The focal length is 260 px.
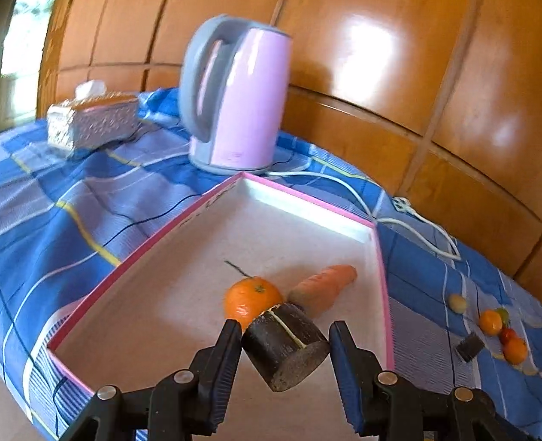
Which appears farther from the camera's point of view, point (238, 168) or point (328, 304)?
point (238, 168)

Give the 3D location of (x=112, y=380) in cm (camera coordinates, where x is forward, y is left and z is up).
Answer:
(11.0, 9.3, -8.6)

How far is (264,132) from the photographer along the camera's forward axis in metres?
0.39

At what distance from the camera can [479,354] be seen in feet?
0.68

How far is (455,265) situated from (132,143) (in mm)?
641

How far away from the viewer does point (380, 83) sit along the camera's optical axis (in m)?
0.45

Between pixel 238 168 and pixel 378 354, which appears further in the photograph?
pixel 238 168

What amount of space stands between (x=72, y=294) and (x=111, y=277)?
4.6 cm

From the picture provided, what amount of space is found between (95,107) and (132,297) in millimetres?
383

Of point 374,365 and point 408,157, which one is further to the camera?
point 408,157

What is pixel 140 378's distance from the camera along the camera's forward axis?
11.7 centimetres

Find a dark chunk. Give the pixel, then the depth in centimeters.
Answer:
(286, 347), 9.6 centimeters

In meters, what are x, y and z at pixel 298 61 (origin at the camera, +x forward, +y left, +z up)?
(0.495, -0.054, 0.347)

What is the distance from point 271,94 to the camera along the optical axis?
360 millimetres

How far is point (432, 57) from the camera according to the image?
37.7cm

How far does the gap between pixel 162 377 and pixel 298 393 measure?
0.08 meters

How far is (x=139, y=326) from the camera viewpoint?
147mm

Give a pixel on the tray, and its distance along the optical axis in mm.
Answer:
(366, 280), 253 mm

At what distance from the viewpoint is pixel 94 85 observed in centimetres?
36.6
